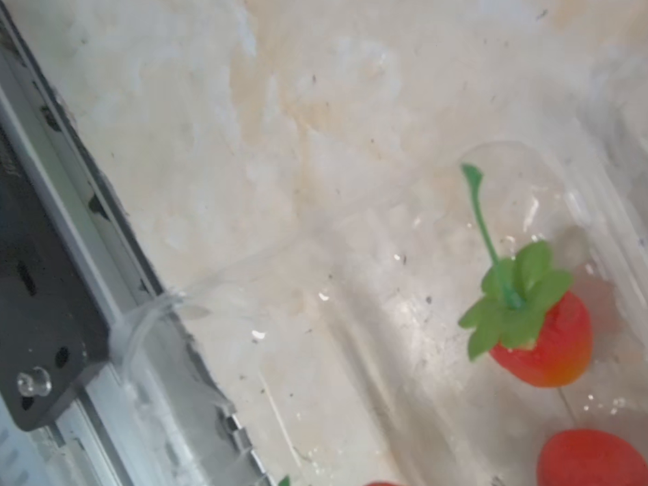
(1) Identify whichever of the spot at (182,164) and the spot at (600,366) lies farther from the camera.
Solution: The spot at (182,164).
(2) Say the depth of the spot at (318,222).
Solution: About 5.7 inches.
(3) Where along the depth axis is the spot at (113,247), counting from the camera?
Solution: About 7.8 inches.
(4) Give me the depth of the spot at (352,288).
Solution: About 5.4 inches.
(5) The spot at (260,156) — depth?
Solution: About 6.1 inches.
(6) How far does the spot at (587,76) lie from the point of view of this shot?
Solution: About 4.0 inches.
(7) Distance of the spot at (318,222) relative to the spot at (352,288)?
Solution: About 0.8 inches.
